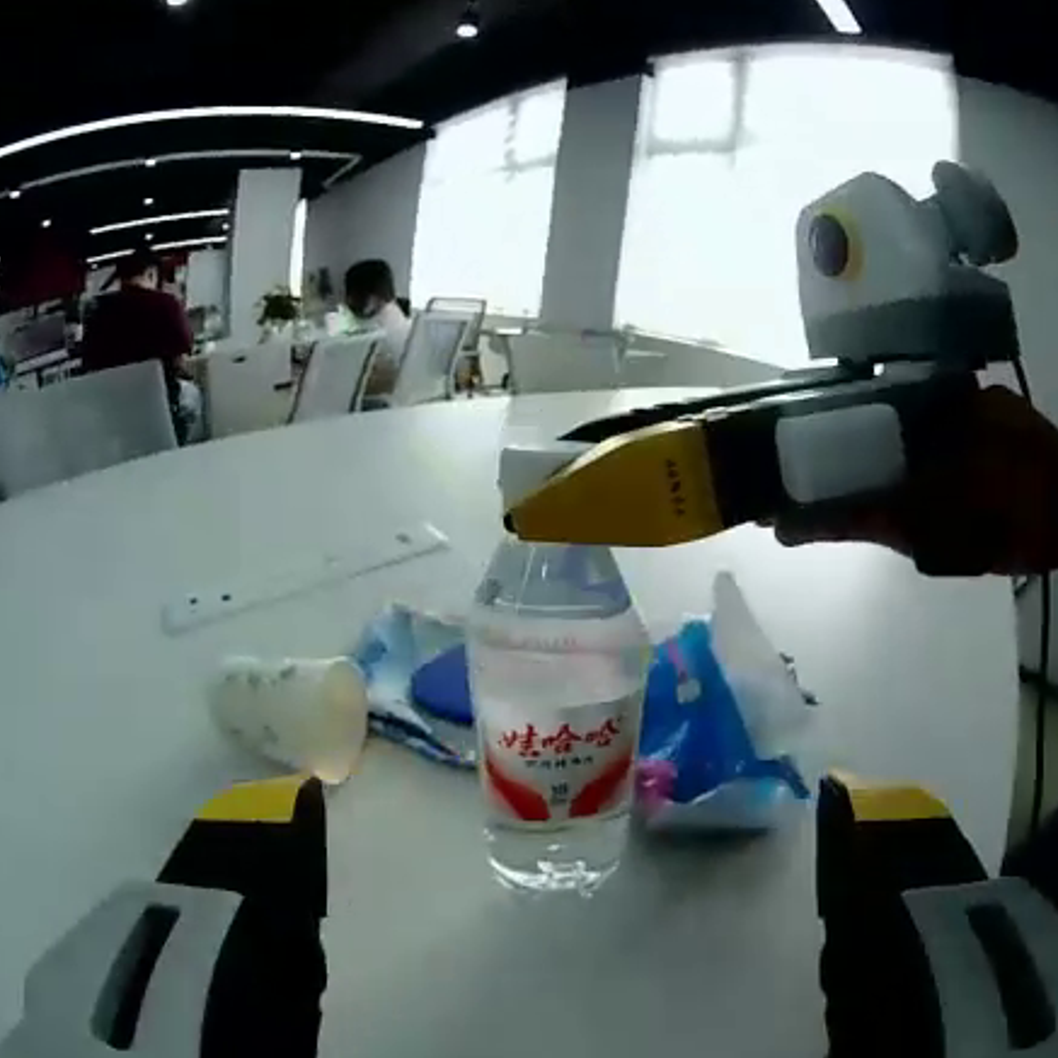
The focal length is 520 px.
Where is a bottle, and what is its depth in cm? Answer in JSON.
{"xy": [558, 635], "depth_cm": 13.8}
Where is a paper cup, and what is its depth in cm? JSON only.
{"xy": [294, 708], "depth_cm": 23.8}
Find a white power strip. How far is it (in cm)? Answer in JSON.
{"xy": [202, 606], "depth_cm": 36.4}
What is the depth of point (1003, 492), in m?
0.124
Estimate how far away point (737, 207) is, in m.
1.951
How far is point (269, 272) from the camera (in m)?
3.727
